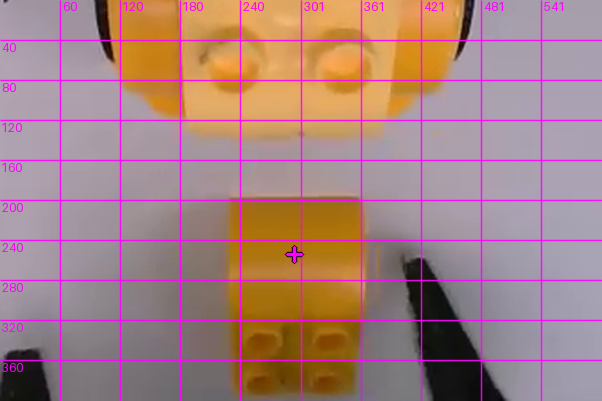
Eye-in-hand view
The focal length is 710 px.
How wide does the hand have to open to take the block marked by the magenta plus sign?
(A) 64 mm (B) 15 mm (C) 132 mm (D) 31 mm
D
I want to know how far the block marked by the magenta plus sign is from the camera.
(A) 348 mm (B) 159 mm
B
